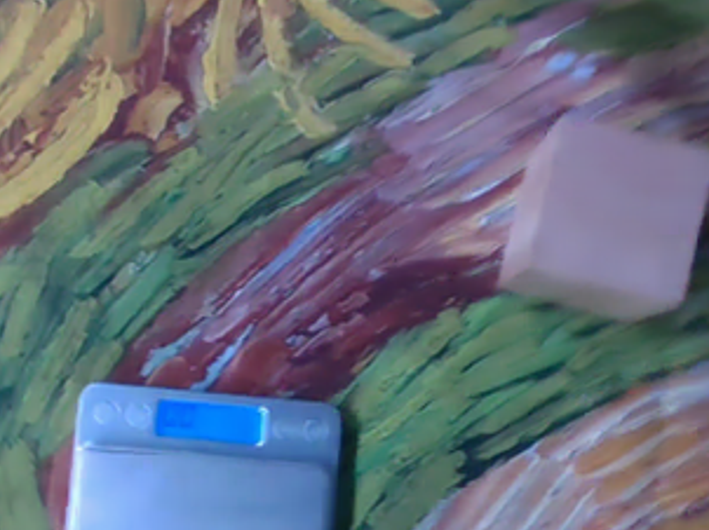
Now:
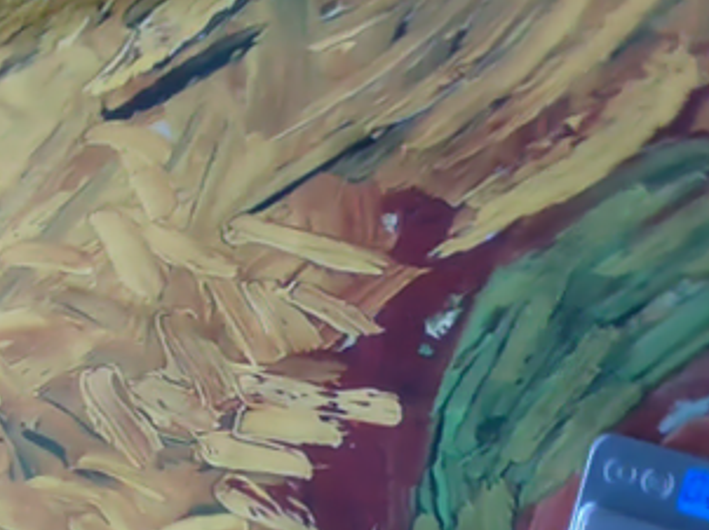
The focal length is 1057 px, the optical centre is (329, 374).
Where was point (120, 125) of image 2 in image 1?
out of view
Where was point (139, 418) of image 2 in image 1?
out of view
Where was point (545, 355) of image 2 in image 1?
[40, 330]
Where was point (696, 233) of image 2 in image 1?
[144, 213]
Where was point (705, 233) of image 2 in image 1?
[151, 212]
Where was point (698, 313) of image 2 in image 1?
[156, 276]
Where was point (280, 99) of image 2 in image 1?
out of view
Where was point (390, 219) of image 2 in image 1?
out of view
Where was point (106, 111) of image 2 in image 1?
out of view
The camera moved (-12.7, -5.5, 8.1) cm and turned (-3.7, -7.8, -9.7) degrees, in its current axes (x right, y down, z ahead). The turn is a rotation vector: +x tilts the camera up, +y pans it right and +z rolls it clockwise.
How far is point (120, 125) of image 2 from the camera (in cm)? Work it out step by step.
In image 1: out of view, so can't triangulate
Depth by eye: about 38.1 cm
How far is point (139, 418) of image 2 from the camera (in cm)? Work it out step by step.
In image 1: out of view, so can't triangulate
Depth by eye: about 38.0 cm
